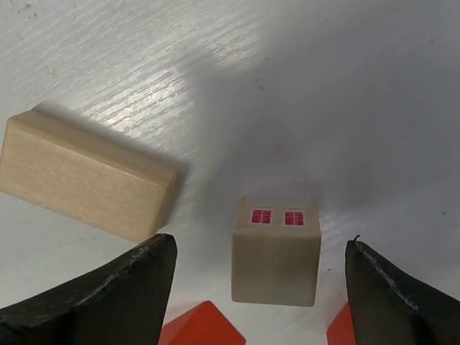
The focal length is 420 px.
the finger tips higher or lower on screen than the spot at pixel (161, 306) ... higher
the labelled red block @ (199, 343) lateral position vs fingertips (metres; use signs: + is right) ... -0.026
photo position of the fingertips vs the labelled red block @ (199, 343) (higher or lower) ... higher
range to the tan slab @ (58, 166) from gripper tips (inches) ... 2.9
